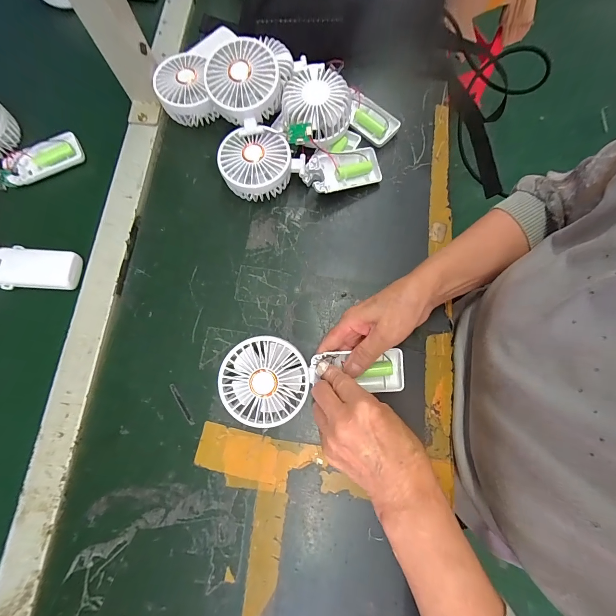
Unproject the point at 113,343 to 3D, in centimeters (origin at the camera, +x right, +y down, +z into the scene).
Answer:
(-22.4, 4.1, 35.7)

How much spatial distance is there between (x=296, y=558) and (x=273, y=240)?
0.346 metres

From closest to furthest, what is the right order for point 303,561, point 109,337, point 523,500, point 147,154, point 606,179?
point 523,500 < point 606,179 < point 303,561 < point 109,337 < point 147,154

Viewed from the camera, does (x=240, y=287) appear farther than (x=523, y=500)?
Yes

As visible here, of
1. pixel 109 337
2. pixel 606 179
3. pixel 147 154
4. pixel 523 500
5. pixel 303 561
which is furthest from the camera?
pixel 147 154

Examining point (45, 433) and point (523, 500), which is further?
point (45, 433)

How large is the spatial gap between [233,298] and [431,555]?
303 mm

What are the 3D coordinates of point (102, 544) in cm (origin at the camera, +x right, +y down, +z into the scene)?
(-20.6, 23.7, 30.9)

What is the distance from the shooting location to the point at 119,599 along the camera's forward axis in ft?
0.971

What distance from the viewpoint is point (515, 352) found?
0.243 metres

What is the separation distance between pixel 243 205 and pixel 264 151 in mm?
71

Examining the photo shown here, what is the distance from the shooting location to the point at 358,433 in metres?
0.236

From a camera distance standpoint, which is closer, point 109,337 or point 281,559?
point 281,559

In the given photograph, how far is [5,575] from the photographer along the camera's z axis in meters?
0.297

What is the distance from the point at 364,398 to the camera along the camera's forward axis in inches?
9.61

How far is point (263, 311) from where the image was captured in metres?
0.366

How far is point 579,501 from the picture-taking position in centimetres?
18.1

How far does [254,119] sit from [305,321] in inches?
9.80

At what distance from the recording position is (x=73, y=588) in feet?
0.982

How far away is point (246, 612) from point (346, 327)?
288 mm

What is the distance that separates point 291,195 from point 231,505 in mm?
367

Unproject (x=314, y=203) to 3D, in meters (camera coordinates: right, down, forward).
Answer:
(0.009, -0.136, 0.398)

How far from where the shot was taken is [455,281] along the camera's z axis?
0.999ft
